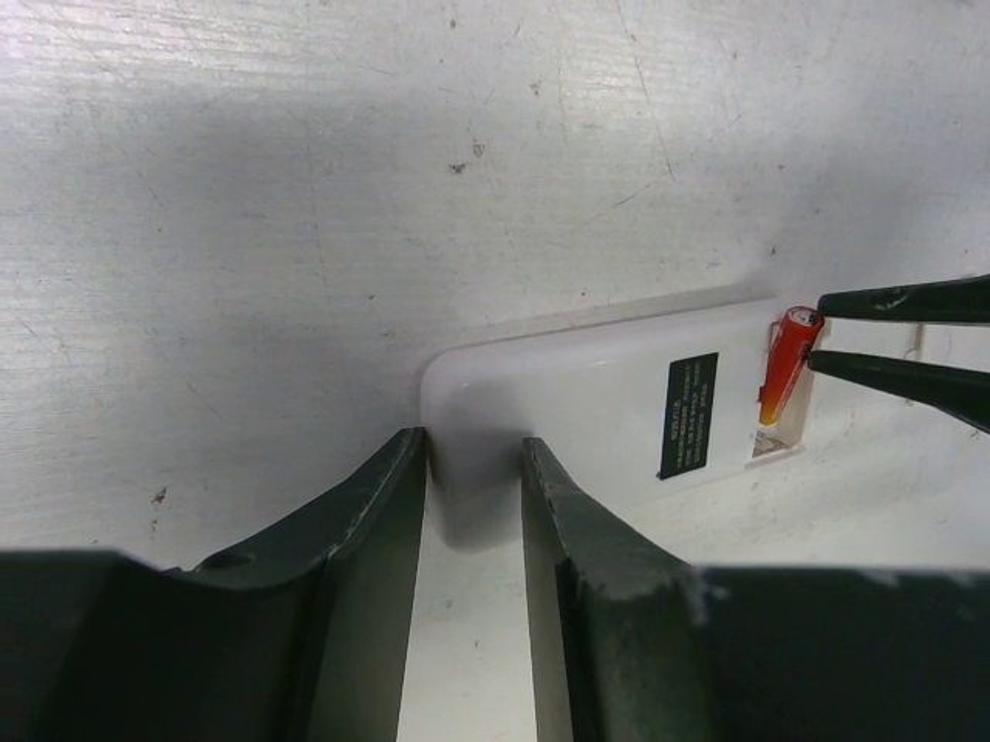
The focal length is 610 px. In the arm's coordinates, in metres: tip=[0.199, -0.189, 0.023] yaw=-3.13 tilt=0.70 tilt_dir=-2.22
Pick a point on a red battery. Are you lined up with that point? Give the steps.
Red battery: pixel (802, 323)
Spot straight below the gripper: (471, 448)
Gap right in the picture ≈ 0.091 m
Gap up in the picture ≈ 0.024 m
Picture right, in the arm's axes = (cos(yaw), sin(yaw)) = (cos(-3.13), sin(-3.13)) = (-1.000, -0.012)
Picture up, in the arm's axes = (-sin(yaw), cos(yaw)) = (0.012, -1.000)
Move = gap right · picture right + gap up · picture up = 0.091 · (-1.000, -0.012) + 0.024 · (0.012, -1.000) = (-0.091, -0.025) m
Goal = tip + move = (0.199, -0.189) + (-0.091, -0.025) = (0.108, -0.214) m
Distance to move = √((-0.091)² + (-0.025)²) = 0.094 m
Lined up (within 0.02 m)? 0.094 ≥ 0.02, so no
